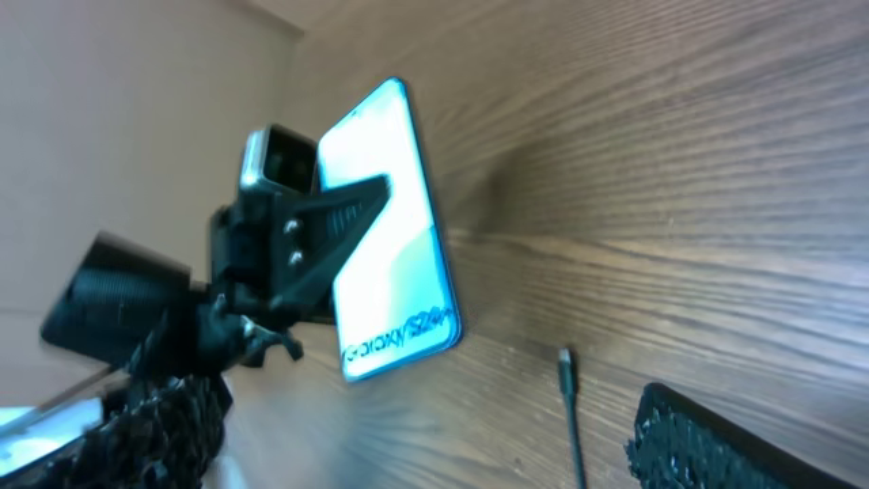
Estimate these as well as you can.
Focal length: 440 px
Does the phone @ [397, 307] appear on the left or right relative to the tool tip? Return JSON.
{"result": "left"}
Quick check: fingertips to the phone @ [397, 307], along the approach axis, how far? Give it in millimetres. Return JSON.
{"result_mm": 106}
